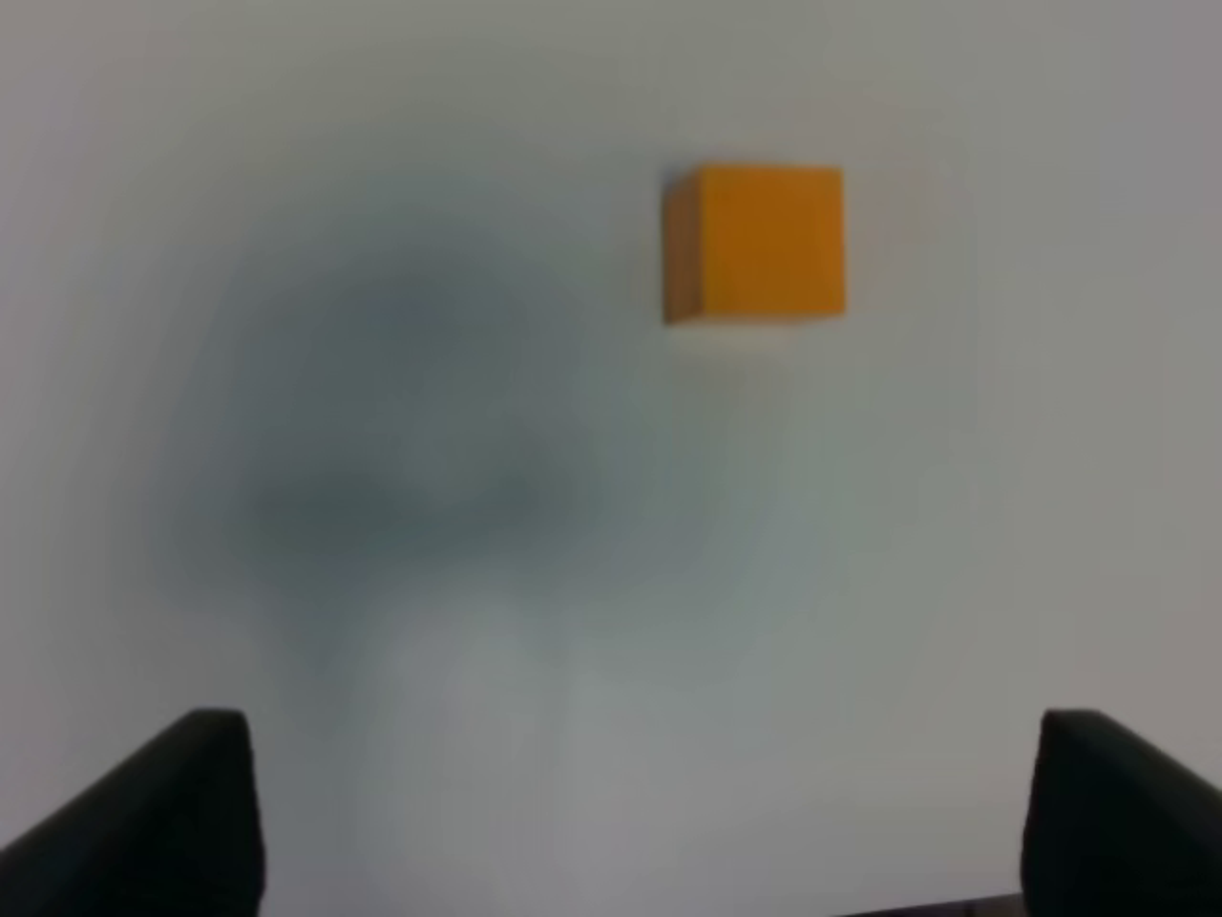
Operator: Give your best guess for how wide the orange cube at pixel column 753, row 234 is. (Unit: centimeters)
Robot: My estimate is 5.0 cm.
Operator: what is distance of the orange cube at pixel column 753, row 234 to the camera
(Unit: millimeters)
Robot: I'd say 309 mm.
